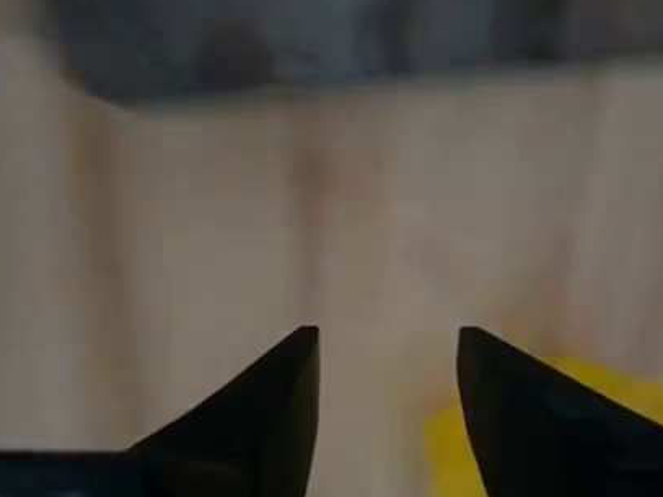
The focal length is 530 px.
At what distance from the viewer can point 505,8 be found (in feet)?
0.696

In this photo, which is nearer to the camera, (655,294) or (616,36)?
(616,36)

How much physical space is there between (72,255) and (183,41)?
91mm

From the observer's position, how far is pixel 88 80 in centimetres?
19.1

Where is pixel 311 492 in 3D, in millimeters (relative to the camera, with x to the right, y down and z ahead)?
(-10, 120, 256)

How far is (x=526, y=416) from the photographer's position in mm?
74

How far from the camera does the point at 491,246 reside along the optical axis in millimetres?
239

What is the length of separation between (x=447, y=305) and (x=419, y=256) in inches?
1.13

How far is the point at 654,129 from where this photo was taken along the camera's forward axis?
0.240m

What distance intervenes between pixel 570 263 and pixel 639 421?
0.658 feet

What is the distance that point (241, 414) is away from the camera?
0.221ft

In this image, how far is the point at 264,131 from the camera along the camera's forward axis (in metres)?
0.207

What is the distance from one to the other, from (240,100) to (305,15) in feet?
0.130

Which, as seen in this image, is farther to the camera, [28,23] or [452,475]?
[452,475]

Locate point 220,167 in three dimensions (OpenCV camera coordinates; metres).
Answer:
(-0.043, -0.031, 0.208)

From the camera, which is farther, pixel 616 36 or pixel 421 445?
pixel 421 445

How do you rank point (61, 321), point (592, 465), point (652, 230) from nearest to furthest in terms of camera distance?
point (592, 465)
point (61, 321)
point (652, 230)

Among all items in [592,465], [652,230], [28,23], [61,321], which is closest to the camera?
[592,465]

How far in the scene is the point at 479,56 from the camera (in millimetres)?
215

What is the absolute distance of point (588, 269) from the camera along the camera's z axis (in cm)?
25.4

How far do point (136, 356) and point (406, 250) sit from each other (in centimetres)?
12.3

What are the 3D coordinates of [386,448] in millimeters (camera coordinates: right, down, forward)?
(28, 100, 257)

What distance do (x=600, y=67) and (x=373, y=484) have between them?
0.731 ft
